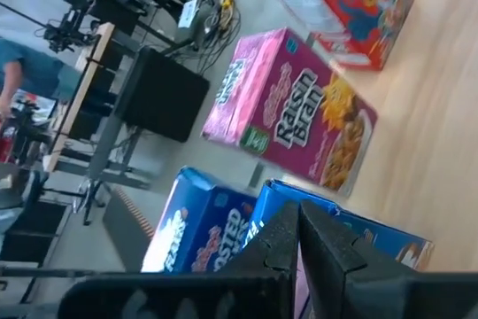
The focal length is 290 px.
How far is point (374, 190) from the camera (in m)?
0.22
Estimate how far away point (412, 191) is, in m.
0.20
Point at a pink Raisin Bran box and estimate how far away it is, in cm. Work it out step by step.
Pixel: (290, 114)
Edges: (275, 163), (318, 57)
Apparent size = √((318 - 275)² + (163 - 57)²) = 114 px
Physical size ≈ 6.9 cm
Depth = focal length · physical size / apparent size = 290 · 6.9 / 114 = 17.6 cm
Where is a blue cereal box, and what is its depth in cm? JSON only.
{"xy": [197, 238], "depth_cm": 15.4}
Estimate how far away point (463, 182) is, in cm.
18.1
